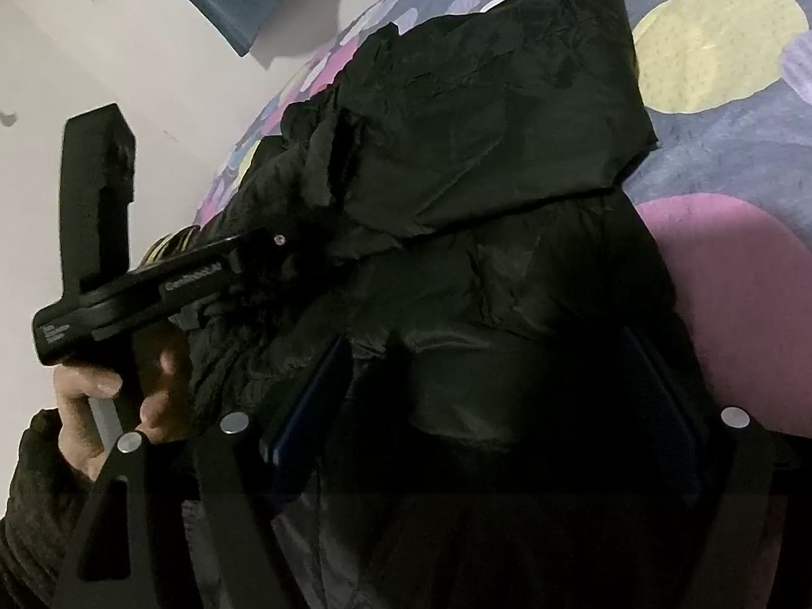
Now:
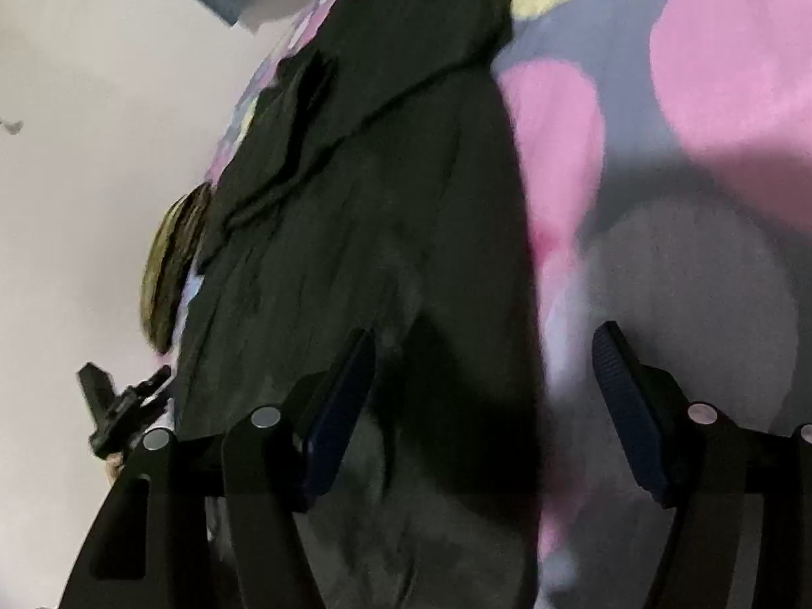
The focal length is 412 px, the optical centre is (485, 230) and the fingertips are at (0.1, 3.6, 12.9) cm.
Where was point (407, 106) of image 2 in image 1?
[484, 231]
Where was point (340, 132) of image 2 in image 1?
[370, 243]
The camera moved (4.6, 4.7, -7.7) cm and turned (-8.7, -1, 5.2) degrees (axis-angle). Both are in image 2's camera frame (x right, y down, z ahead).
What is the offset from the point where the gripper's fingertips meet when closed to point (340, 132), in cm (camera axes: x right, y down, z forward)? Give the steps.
Same point in image 1: (370, 243)
Lens distortion: too large to triangulate
Estimated depth ≈ 26.1 cm
Right of the camera ≈ -9.9 cm
Down from the camera ≈ -6.7 cm
From the fingertips = (right, down, depth) - fingertips = (-9.9, -6.7, 26.1) - (0.1, 3.6, 12.9) = (-10.0, -10.3, 13.2) cm
Between the fingers? no
